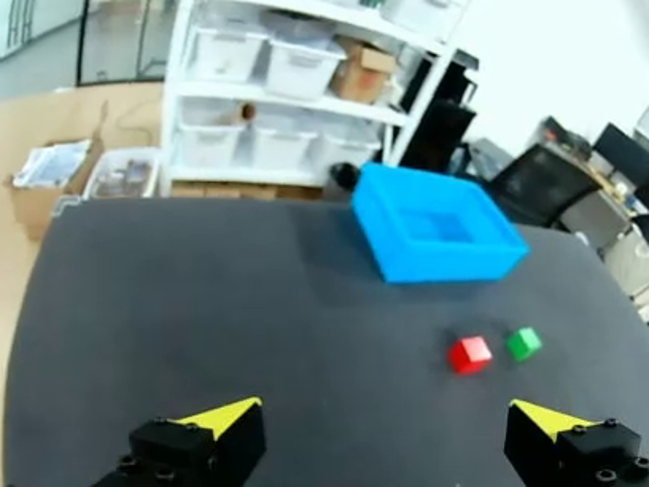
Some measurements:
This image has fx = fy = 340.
What's the camera's distance to the point at x=180, y=86?

45.4 in.

What depth does the camera see the point at x=185, y=274 at?

12.7 in.

What is the depth value of the point at x=624, y=188?

75.5 in.

Is the point at x=524, y=382 further back in the scene than the point at x=484, y=110? Reply YES or NO.

NO.

How far does the point at x=333, y=342 lie from the point of view of this shot?

12.4 in.

I'm wondering how far the point at x=333, y=342 is from the point at x=331, y=299.

2.1 in.

How far does the point at x=331, y=299 lie from the point of view of this shot?

14.0 in.

